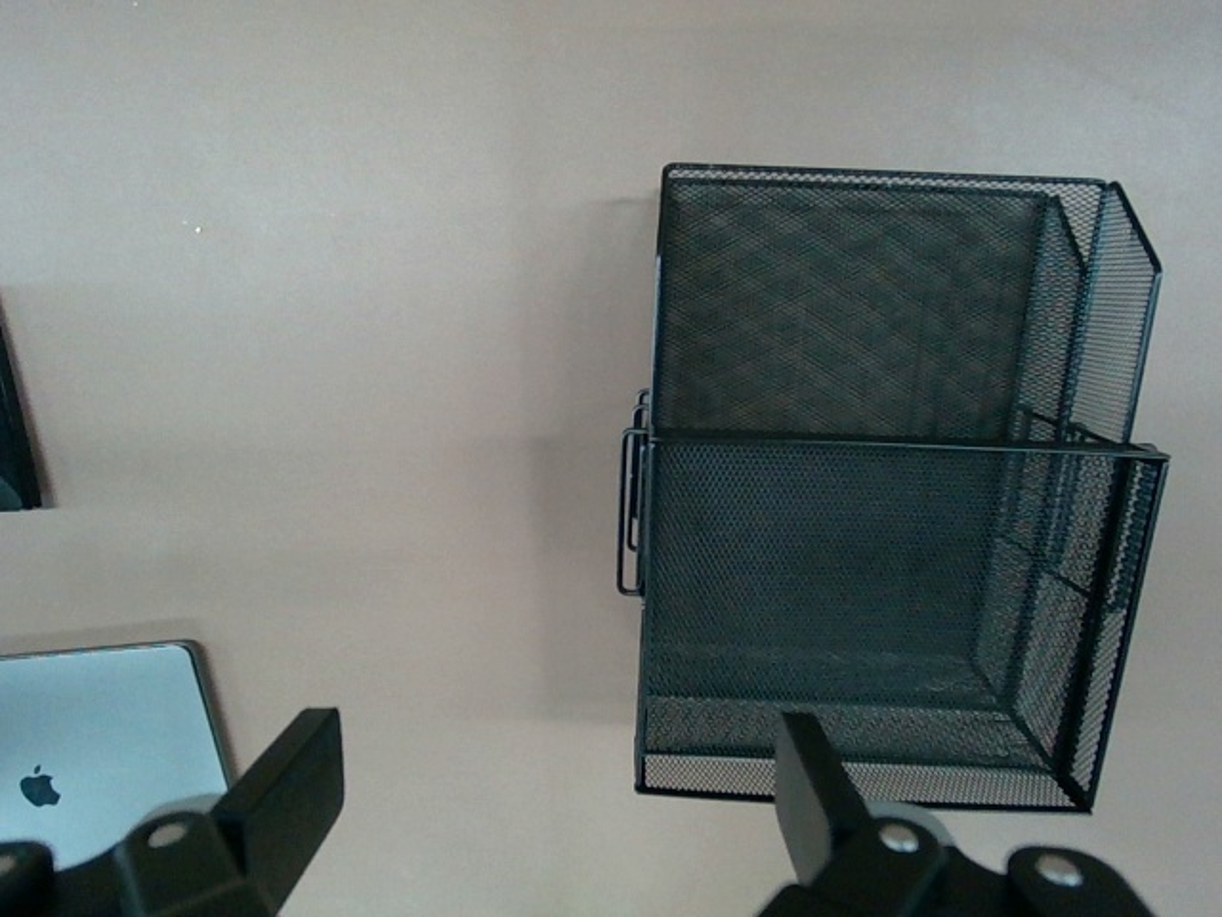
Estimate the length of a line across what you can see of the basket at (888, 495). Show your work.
Real span ≈ 36.7 cm
Opposite edges: (880, 797), (904, 175)
Apparent span = √((904 - 880)² + (797 - 175)²) = 622 px
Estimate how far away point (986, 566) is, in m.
0.512
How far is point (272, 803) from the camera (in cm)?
11.9
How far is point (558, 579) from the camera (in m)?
0.535
